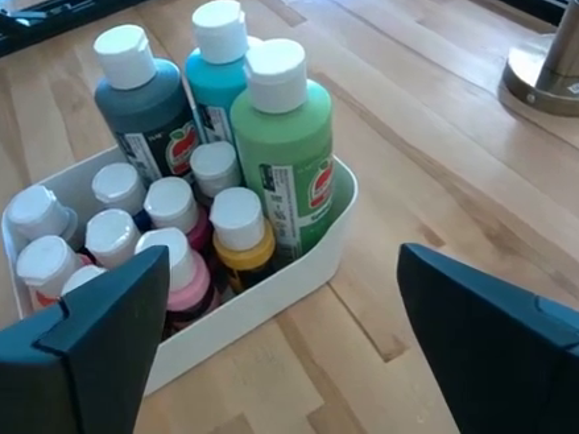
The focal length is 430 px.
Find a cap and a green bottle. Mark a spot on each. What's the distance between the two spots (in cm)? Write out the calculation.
Cap: pixel (121, 45), depth ~ 21.5 cm
Green bottle: pixel (280, 112), depth ~ 19.6 cm
Difference in the image plane ~ 8.6 cm
Depth difference = 21.5 - 19.6 = 1.9 cm
Straight-line distance = sqrt(difference in the image plane**2 + depth difference**2) = sqrt(8.6**2 + 1.9**2) = 8.8 cm
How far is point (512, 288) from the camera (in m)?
0.081
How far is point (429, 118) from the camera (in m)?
0.383
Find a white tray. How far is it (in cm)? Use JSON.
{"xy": [239, 315], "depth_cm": 25.5}
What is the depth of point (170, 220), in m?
0.226
